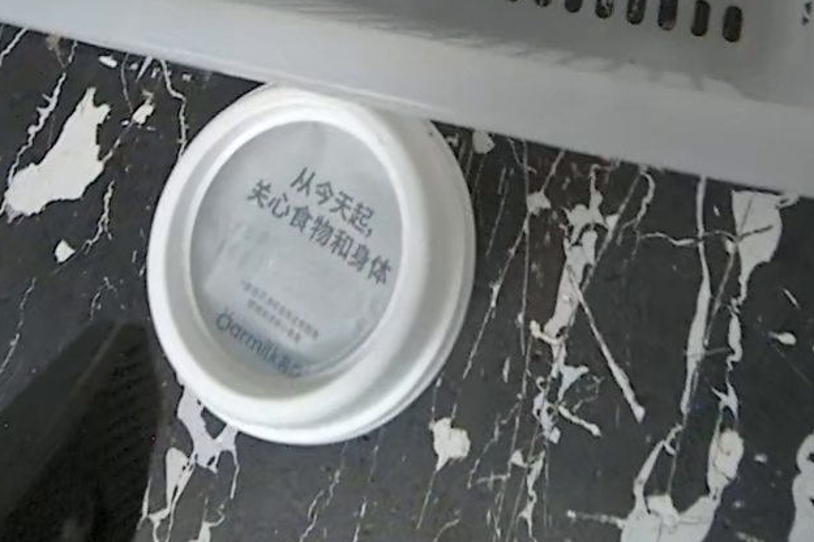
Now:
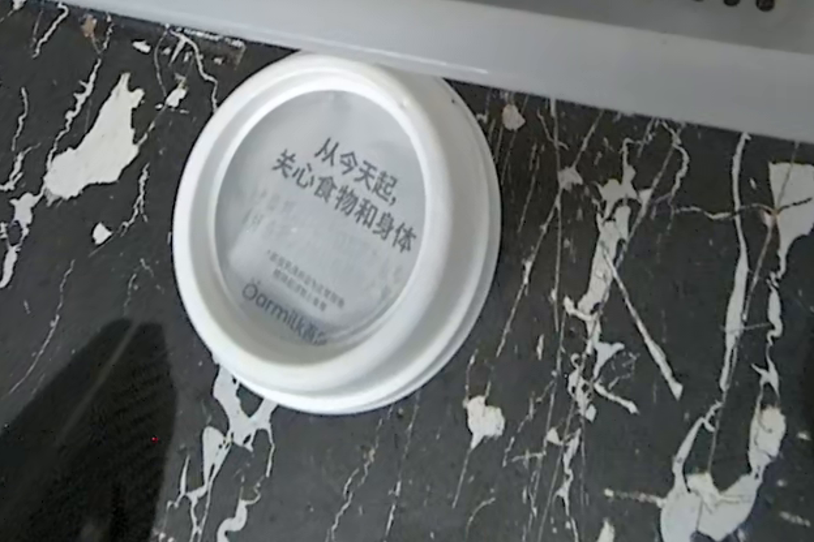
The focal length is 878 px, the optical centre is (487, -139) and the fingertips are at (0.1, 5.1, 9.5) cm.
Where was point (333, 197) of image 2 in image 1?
[308, 227]
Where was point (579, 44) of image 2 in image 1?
[555, 89]
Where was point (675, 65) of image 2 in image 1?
[648, 112]
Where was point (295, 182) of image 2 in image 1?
[270, 212]
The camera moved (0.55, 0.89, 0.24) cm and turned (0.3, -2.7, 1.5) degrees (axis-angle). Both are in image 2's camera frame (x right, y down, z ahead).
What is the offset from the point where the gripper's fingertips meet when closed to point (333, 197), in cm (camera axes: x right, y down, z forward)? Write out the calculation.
Same point in image 1: (308, 227)
Lens distortion: small
Without the rotation = (308, 227) rotated by (-0.3, 2.7, -1.5) degrees = (360, 233)
Parallax in y = 233 - 197 = 36 px
Pixels from centre = 233 - (-139) = 372 px
Depth = (focal length · move down - pixels from centre · move ahead) / parallax = (878 · 0.89 - 372 · 0.24) / 36 = (781.42 - 89.28) / 36 = 692.14 / 36 = 19.2 cm
Right of the camera ≈ -3.4 cm
Down from the camera ≈ 6.9 cm
Offset = (right, down, depth) - fingertips = (-3.4, 6.9, 19.2) - (0.1, 5.1, 9.5) = (-3.5, 1.8, 9.7) cm
Between the fingers? no
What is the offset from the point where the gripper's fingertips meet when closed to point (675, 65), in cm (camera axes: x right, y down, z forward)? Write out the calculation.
Same point in image 1: (648, 112)
Lens distortion: small
Without the rotation = (648, 112) rotated by (-0.3, 2.7, -1.5) degrees = (698, 115)
Parallax in y = 115 - 65 = 50 px
Pixels from centre = 115 - (-139) = 254 px
Depth = (focal length · move down - pixels from centre · move ahead) / parallax = (878 · 0.89 - 254 · 0.24) / 50 = (781.42 - 60.96) / 50 = 720.46 / 50 = 14.4 cm
Right of the camera ≈ 3.1 cm
Down from the camera ≈ 3.1 cm
Offset = (right, down, depth) - fingertips = (3.1, 3.1, 14.4) - (0.1, 5.1, 9.5) = (3.0, -2.0, 4.9) cm
Between the fingers? no
